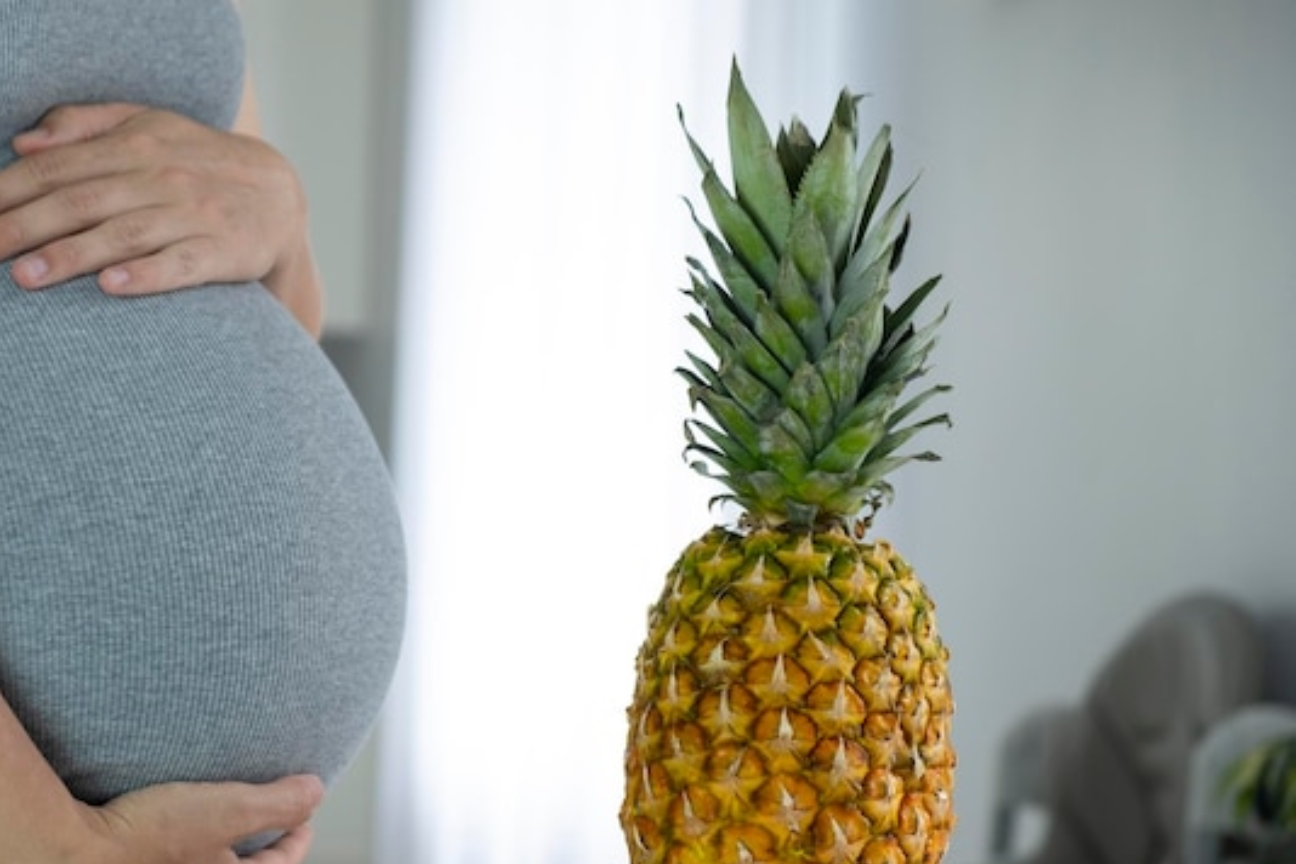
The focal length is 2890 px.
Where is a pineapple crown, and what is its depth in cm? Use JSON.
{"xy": [802, 324], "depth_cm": 101.9}
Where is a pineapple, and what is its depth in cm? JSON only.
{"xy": [797, 586], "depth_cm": 100.8}
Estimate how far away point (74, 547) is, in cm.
114.1
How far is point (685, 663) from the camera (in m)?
1.015
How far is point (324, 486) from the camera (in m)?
1.221
